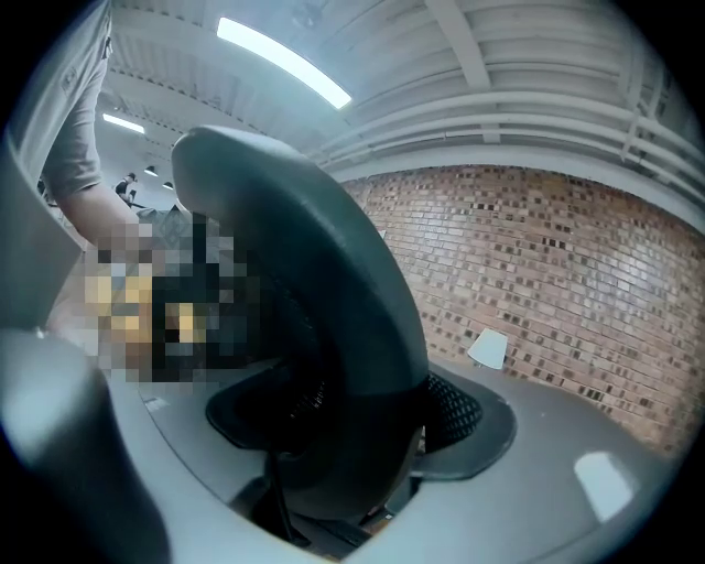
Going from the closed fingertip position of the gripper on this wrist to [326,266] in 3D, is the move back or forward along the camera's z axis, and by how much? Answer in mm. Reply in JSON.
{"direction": "back", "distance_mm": 48}

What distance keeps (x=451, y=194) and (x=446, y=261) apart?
0.59 meters

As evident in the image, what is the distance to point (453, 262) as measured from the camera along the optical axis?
1.08m

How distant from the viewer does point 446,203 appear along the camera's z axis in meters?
1.18

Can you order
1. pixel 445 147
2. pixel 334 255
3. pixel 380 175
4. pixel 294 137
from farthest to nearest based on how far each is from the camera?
pixel 294 137, pixel 380 175, pixel 445 147, pixel 334 255

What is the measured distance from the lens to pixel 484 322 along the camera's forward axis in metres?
0.87

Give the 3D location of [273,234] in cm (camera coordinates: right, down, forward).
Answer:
(-3.1, -1.8, 5.9)

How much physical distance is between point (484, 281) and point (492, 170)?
916mm

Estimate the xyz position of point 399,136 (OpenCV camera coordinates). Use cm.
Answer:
(42.0, -134.6, 124.3)

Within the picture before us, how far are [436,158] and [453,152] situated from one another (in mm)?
167

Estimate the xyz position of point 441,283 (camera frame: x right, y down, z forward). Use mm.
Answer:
(620, 28, 1109)

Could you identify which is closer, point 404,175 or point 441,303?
point 441,303

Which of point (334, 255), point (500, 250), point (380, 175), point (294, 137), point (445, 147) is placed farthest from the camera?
point (294, 137)

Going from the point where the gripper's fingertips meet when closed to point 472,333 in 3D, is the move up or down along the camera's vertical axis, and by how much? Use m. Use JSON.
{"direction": "down", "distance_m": 0.289}

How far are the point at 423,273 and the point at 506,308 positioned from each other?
2.020 ft

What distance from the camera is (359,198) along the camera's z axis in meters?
1.89

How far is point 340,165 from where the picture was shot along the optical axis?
2.33m

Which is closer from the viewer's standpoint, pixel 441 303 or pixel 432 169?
pixel 441 303

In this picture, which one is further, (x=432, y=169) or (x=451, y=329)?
(x=432, y=169)

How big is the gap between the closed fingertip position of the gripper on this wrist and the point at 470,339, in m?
1.14

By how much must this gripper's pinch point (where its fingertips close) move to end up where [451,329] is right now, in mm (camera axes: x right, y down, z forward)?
(654, 284, 891)

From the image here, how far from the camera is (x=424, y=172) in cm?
136.7

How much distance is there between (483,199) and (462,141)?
727 millimetres

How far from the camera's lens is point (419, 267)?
1246 millimetres

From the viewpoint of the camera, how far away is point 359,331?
0.203 ft

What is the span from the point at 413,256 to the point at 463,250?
0.38 m

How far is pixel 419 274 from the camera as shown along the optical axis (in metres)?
1.23
